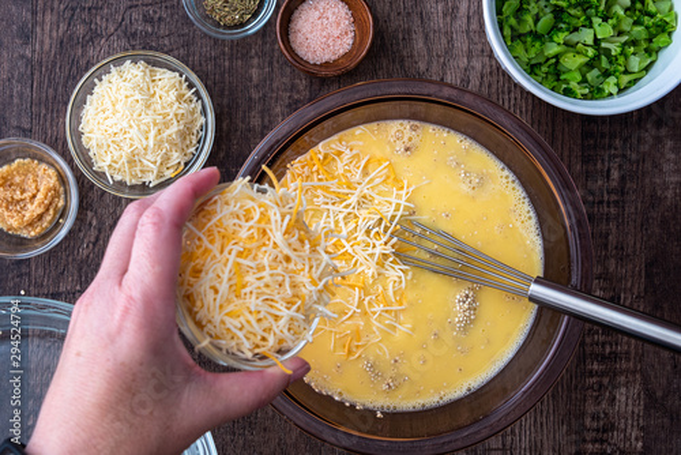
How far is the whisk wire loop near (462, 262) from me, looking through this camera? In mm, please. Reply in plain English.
Estimated at 566 millimetres.
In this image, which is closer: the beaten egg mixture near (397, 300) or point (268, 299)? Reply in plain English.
Point (268, 299), by the look of it.
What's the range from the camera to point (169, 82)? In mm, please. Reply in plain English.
The camera is 605 millimetres from point (169, 82).
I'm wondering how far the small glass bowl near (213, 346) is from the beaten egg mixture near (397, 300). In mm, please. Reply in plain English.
About 155 millimetres, straight-line.
